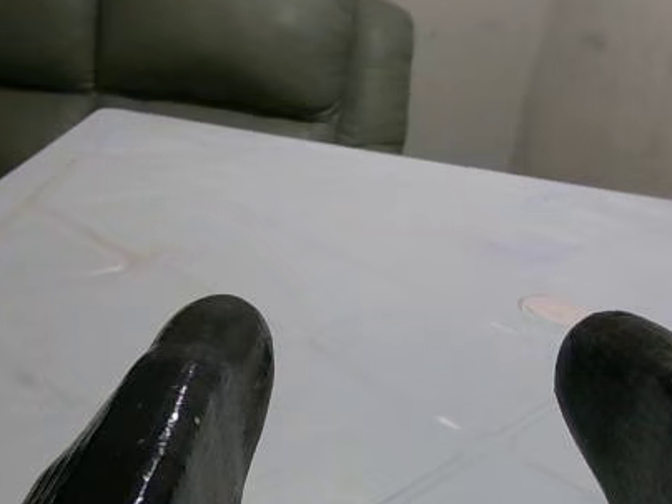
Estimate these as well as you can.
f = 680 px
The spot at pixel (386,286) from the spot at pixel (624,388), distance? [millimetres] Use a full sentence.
The actual distance between the spot at pixel (386,286) and the spot at pixel (624,388) is close to 348 mm.
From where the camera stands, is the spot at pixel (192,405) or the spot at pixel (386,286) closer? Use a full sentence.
Checking the spot at pixel (192,405) against the spot at pixel (386,286), the one with less depth is the spot at pixel (192,405).
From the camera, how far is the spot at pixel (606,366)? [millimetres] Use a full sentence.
The depth at the spot at pixel (606,366) is 88 mm.
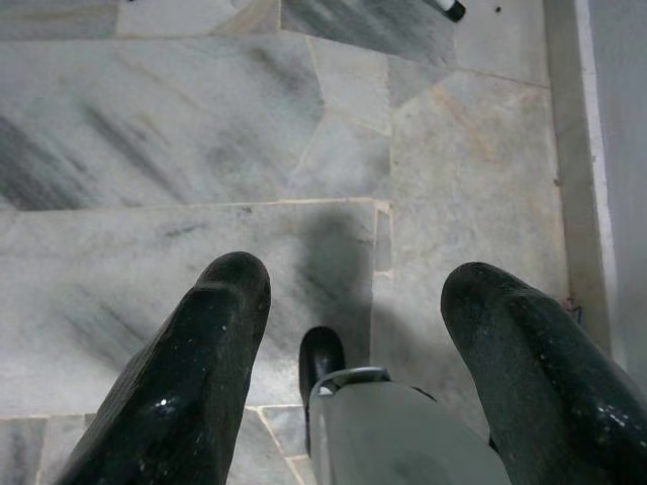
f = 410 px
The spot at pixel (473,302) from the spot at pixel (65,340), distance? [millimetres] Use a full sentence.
The actual distance between the spot at pixel (473,302) and the spot at pixel (65,340) is close to 710 mm.
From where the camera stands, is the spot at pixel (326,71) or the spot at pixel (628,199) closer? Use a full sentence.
Checking the spot at pixel (326,71) against the spot at pixel (628,199), the one with less depth is the spot at pixel (628,199).
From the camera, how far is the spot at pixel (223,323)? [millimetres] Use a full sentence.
The depth at the spot at pixel (223,323) is 68 mm.
